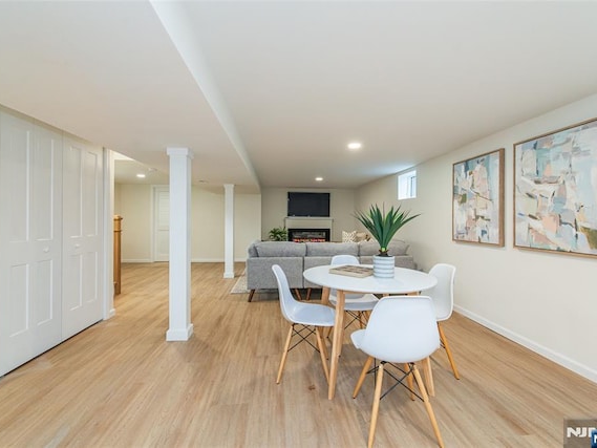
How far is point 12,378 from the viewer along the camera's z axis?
207 cm

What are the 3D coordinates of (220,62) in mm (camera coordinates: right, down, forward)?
(-474, -984, 1708)

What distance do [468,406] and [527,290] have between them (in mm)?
1527

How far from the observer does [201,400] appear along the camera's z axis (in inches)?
73.2

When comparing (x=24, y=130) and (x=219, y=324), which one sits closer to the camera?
(x=24, y=130)

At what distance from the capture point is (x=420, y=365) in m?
2.22

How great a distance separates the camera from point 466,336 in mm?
2944

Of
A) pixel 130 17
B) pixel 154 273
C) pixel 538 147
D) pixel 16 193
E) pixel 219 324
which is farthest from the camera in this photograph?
pixel 154 273

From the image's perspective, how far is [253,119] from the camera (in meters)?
2.67

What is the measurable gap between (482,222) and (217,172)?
3.60 metres

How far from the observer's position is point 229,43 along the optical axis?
1523mm

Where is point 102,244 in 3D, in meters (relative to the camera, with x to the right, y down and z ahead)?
(-2.28, 0.24, 3.23)

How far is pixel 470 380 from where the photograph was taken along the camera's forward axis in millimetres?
2119

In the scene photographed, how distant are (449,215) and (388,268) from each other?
2.32m

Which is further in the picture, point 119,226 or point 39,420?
point 119,226

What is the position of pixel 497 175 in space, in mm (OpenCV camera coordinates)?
(2123, -514, 3030)

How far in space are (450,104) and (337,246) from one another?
2.49m

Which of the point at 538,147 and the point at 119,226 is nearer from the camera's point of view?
the point at 538,147

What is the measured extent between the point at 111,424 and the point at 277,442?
99 centimetres

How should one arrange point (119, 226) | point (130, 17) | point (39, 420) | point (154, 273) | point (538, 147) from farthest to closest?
point (154, 273) > point (119, 226) > point (538, 147) > point (39, 420) > point (130, 17)

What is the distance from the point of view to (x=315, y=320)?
2.04 metres

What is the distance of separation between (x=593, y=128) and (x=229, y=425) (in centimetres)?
329

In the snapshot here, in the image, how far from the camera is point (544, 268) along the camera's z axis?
8.44 ft
